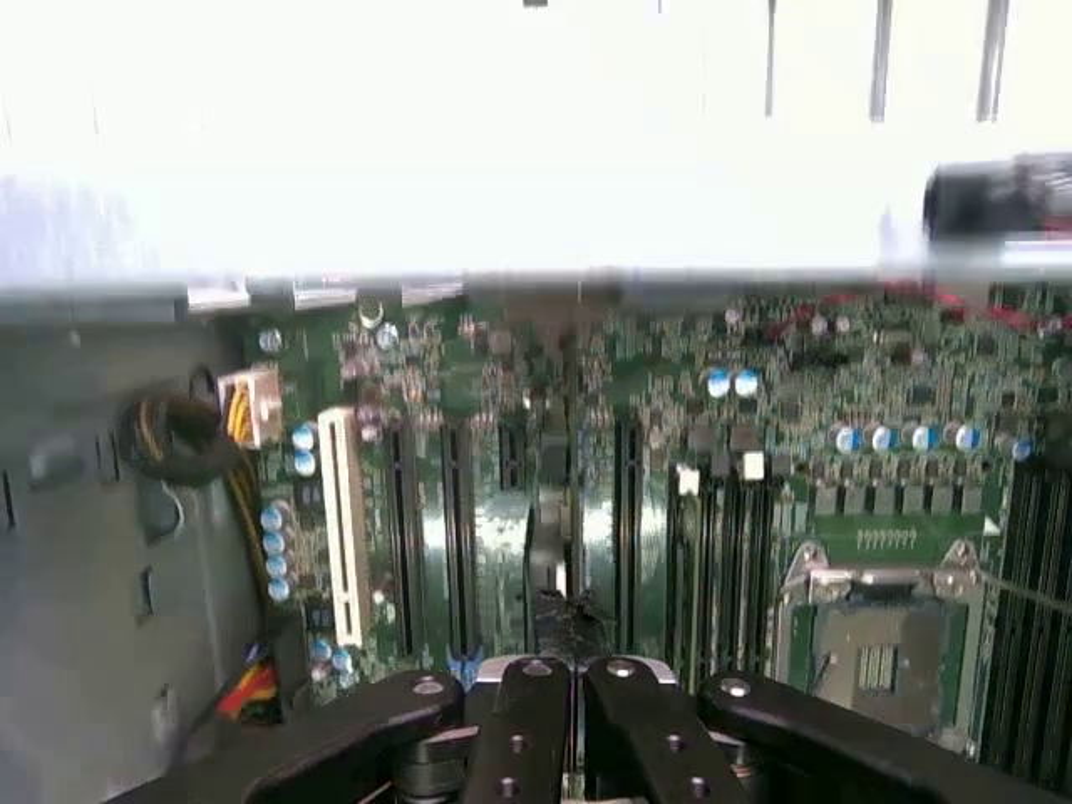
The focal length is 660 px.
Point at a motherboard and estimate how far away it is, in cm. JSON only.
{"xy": [767, 473], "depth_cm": 22.2}
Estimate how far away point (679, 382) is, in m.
0.232
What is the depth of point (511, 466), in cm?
23.6
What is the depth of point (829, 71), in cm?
23.1
